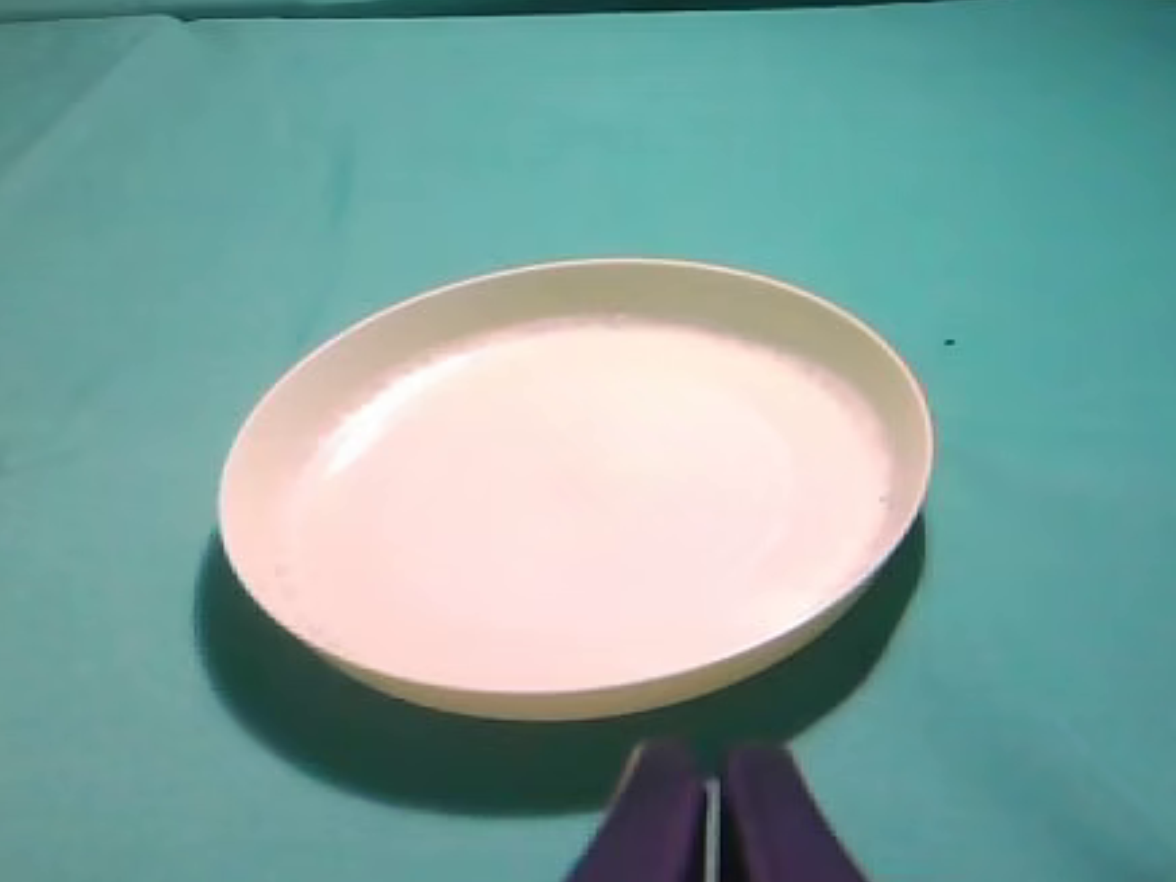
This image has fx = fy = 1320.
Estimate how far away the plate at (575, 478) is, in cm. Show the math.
Real span ~ 17.7 cm
Opposite edges: (219, 489), (926, 489)
Span in pixels = 926 - 219 = 707 px
Depth = focal length * real span / span in pixels = 1320 * 17.7 / 707 = 33.0 cm
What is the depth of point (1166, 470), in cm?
35.7
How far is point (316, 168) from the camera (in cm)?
53.7
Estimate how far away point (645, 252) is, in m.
0.470
